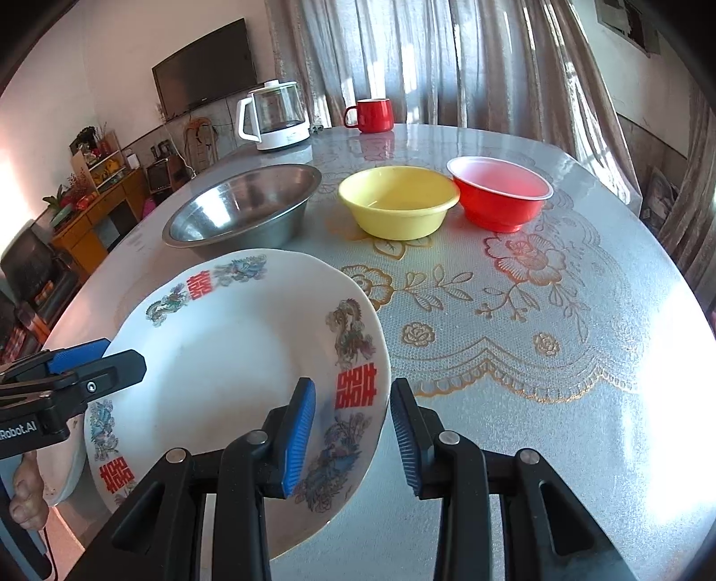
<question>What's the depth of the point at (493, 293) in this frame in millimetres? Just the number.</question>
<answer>192</answer>
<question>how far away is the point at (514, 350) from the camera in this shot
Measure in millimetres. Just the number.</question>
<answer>157</answer>
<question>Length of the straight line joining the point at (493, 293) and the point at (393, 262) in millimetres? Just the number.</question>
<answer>87</answer>
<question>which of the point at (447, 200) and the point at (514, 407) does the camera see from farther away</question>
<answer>point at (447, 200)</answer>
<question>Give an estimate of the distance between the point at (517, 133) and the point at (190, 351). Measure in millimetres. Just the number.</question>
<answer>1814</answer>
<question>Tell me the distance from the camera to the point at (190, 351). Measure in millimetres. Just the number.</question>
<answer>169</answer>
